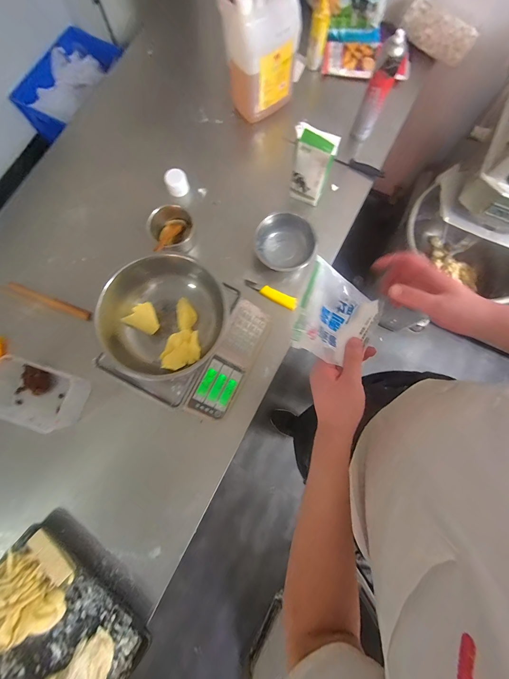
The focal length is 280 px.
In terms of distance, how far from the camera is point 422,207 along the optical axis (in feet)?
4.081

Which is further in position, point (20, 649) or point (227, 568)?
point (227, 568)

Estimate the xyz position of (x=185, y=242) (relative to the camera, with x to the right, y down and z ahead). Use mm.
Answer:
(-207, -290, 835)

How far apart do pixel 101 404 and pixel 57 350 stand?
0.694ft

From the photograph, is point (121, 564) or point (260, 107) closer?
point (121, 564)

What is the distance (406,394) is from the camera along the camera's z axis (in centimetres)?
46.7

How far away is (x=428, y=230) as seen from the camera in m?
1.313

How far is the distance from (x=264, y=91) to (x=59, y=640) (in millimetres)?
1571

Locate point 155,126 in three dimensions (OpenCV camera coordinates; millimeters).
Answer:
(-358, -772, 1005)

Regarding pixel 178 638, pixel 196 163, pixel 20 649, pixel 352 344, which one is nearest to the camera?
pixel 352 344

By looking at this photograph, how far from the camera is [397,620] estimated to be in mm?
191

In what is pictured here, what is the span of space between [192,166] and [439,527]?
1143 mm

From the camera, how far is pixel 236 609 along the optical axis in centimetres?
144.0

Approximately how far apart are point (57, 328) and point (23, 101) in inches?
66.53

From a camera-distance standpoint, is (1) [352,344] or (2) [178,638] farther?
(2) [178,638]

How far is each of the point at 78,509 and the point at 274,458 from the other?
3.554 feet

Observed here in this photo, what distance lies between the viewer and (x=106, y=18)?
1666mm

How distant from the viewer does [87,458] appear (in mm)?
767

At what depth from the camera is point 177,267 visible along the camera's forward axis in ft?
2.163

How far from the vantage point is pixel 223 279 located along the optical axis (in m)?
0.839

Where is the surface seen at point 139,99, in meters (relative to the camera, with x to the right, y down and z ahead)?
(-0.402, -0.837, 0.971)

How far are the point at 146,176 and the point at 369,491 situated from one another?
1107 mm

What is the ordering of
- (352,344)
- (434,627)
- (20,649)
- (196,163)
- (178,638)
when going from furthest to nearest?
(178,638) > (196,163) > (20,649) > (352,344) > (434,627)
